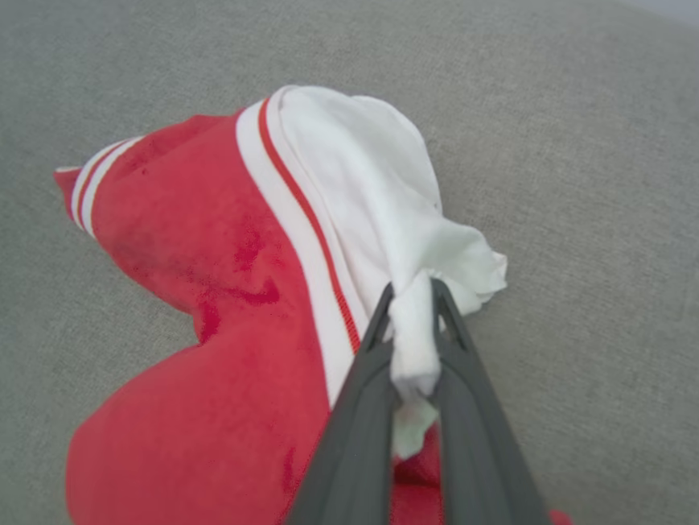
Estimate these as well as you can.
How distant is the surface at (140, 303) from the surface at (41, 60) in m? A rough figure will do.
Roughly 0.20 m.
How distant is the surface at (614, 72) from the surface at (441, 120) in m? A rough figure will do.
Roughly 0.13 m.
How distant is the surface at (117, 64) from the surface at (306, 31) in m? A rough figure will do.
Roughly 0.13 m.
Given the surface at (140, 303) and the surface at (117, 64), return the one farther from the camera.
The surface at (117, 64).
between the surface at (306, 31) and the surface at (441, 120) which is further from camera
The surface at (306, 31).
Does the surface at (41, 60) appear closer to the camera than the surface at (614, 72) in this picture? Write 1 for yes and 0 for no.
0
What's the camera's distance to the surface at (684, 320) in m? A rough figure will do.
Roughly 0.17 m.
